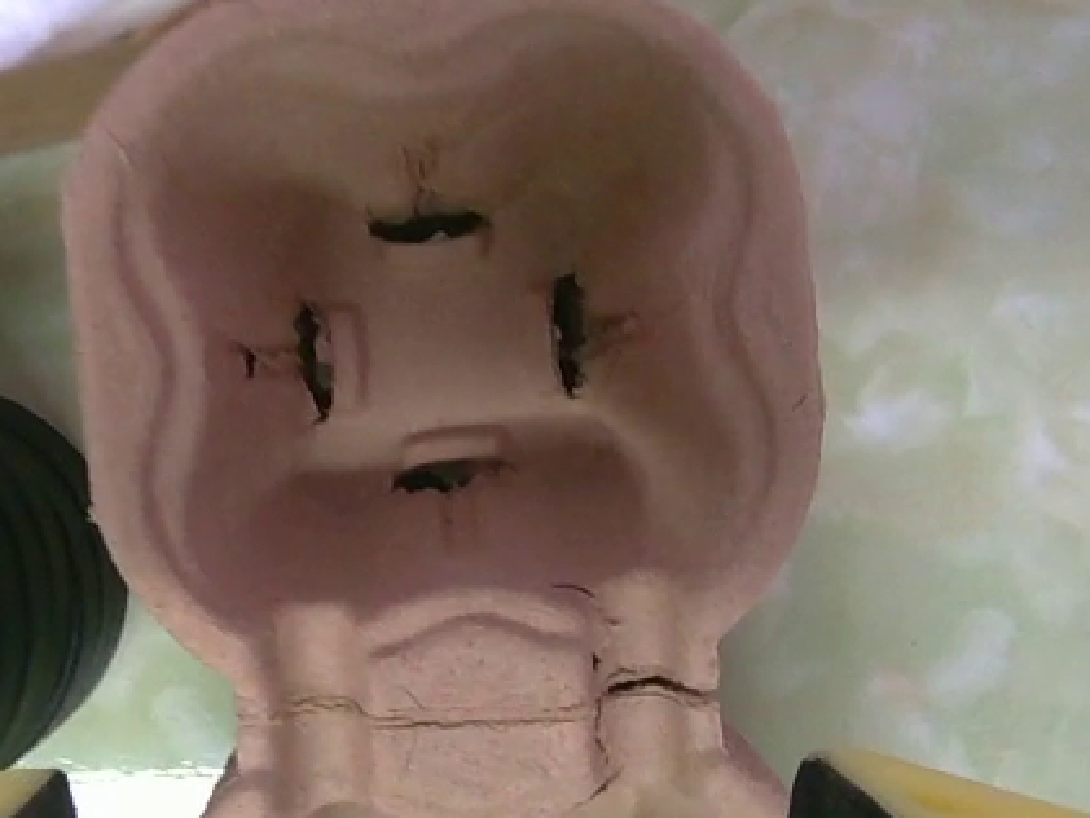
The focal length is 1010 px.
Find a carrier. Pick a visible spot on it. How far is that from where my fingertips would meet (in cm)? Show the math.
Where the fingertips would meet: at (435, 808), depth ≈ 9.3 cm
Carrier: at (449, 412), depth ≈ 18.6 cm
Forward = object depth - fingertip depth = 18.6 - 9.3 = 9.3 cm
Right of the fingertips ≈ 0.4 cm
Down from the fingertips ≈ -3.7 cm
Straight-line distance = √(forward² + right² + down²) = √(9.3² + 0.4² + (-3.7)²) = 10.0 cm
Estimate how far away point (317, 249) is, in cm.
18.2
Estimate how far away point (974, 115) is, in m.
0.221
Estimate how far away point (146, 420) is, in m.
0.145
